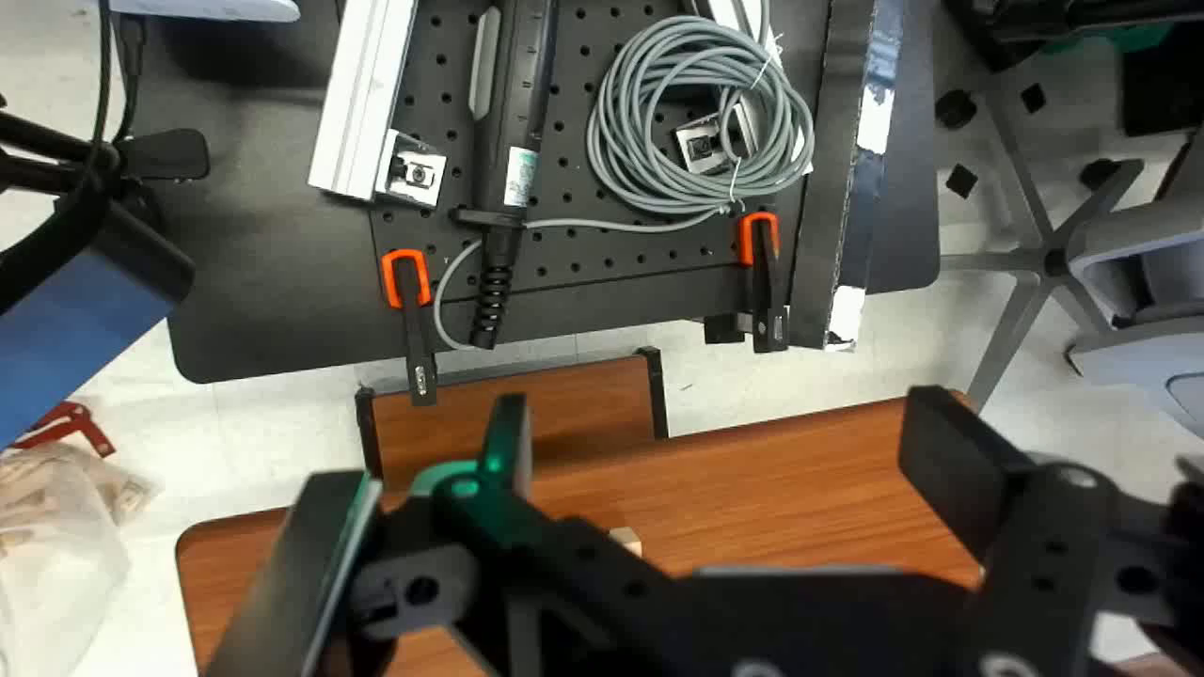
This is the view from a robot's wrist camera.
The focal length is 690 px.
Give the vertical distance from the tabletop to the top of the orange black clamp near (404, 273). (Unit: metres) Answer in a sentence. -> Measured up from the tabletop, the highest point of the orange black clamp near (404, 273) is at 0.040 meters.
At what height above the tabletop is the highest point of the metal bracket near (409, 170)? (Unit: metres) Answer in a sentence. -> Measured up from the tabletop, the highest point of the metal bracket near (409, 170) is at 0.033 meters.
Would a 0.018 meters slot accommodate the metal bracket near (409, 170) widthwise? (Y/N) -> N
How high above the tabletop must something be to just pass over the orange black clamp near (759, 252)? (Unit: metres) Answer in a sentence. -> The top of the orange black clamp near (759, 252) is 0.031 meters above the tabletop.
